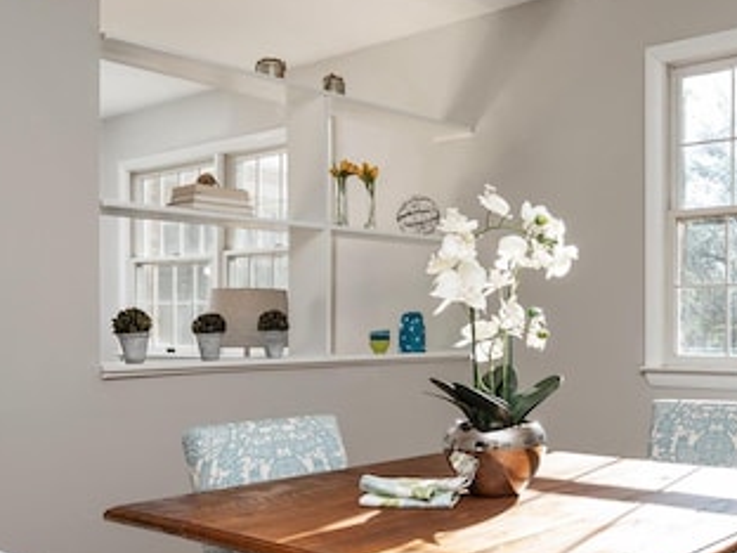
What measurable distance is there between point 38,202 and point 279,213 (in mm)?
3025

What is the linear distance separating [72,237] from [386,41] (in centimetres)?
239

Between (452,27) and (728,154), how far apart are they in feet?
5.30

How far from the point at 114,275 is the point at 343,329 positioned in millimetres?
2506

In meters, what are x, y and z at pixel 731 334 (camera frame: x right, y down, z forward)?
(1.48, 0.23, 3.44)

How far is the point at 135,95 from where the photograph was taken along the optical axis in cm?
635

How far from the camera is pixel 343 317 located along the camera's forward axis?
16.1 feet

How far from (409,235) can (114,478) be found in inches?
72.0

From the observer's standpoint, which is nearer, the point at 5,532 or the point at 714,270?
the point at 5,532

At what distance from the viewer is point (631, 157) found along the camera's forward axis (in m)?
3.71

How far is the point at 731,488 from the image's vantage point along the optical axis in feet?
6.29

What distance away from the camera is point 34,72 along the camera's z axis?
9.71ft

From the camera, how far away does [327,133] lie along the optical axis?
391 centimetres

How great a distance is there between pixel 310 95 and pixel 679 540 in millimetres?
2748

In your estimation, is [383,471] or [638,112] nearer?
[383,471]

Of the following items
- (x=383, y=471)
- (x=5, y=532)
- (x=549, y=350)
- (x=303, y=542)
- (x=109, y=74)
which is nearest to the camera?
(x=303, y=542)

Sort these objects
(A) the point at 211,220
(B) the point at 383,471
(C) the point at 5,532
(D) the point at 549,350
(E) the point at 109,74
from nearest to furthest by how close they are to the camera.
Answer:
(B) the point at 383,471, (C) the point at 5,532, (A) the point at 211,220, (D) the point at 549,350, (E) the point at 109,74

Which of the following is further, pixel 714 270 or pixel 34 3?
pixel 714 270

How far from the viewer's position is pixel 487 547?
4.81 feet

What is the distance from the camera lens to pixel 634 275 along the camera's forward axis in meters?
3.67

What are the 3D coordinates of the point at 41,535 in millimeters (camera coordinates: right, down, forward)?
(-985, 798, 2841)

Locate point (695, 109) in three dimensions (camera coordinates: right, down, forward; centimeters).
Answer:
(138, -70, 363)

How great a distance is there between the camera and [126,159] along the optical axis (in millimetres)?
6832
